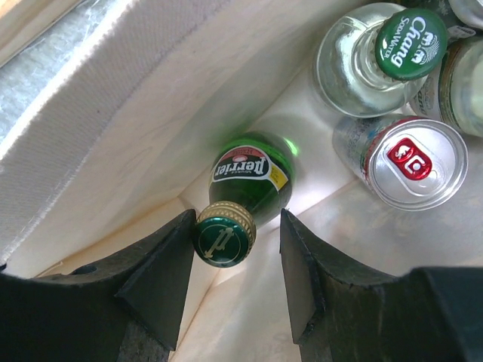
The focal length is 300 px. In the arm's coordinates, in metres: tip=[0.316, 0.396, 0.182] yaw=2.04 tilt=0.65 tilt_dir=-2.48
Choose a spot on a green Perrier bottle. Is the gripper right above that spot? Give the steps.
Green Perrier bottle: at (252, 173)
Spot straight below the gripper: (236, 216)
Offset right in the picture ≈ 0.005 m
Offset up in the picture ≈ 0.016 m
Picture right, in the arm's axes = (cos(yaw), sin(yaw)) = (cos(2.04), sin(2.04)) = (-0.452, 0.892)
Picture up, in the arm's axes = (-sin(yaw), cos(yaw)) = (-0.892, -0.452)
Move = offset right · picture right + offset up · picture up = 0.005 · (-0.452, 0.892) + 0.016 · (-0.892, -0.452) = (-0.017, -0.003) m
Goal = tip + move = (0.316, 0.396) + (-0.017, -0.003) = (0.299, 0.393) m
Length of the move = √((-0.017)² + (-0.003)²) = 0.017 m
Lined up (within 0.02 m)? 0.017 < 0.02, so yes
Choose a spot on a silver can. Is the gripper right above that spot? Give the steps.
Silver can: at (410, 158)
Spot straight below the gripper: (236, 216)
Offset right in the picture ≈ 0.090 m
Offset up in the picture ≈ 0.026 m
Picture right, in the arm's axes = (cos(yaw), sin(yaw)) = (cos(2.04), sin(2.04)) = (-0.452, 0.892)
Picture up, in the arm's axes = (-sin(yaw), cos(yaw)) = (-0.892, -0.452)
Move = offset right · picture right + offset up · picture up = 0.090 · (-0.452, 0.892) + 0.026 · (-0.892, -0.452) = (-0.064, 0.069) m
Goal = tip + move = (0.316, 0.396) + (-0.064, 0.069) = (0.252, 0.465) m
Length of the move = √((-0.064)² + 0.069²) = 0.094 m
Lined up (within 0.02 m)? 0.094 ≥ 0.02, so no
